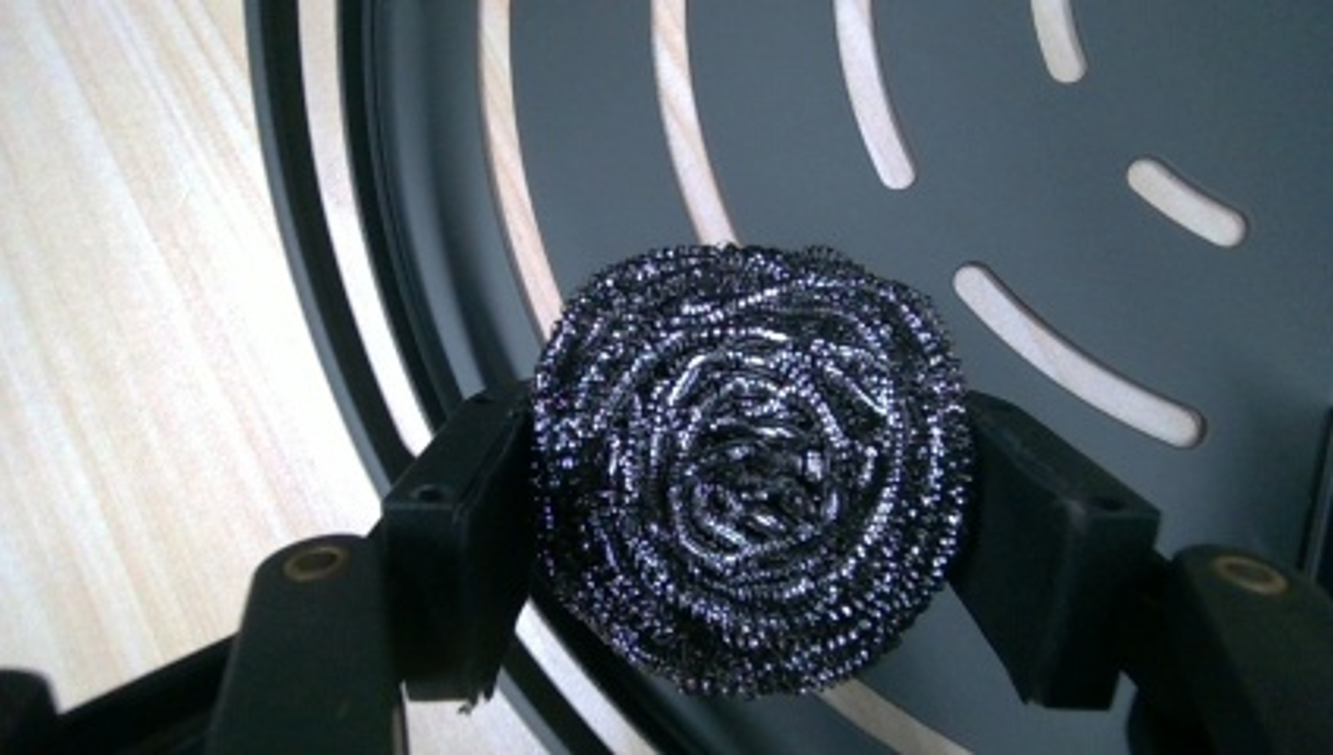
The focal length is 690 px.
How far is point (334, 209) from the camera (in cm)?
16.0
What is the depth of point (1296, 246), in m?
0.134
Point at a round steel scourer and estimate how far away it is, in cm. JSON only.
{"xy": [752, 441], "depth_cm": 6.8}
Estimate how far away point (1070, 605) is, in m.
0.065
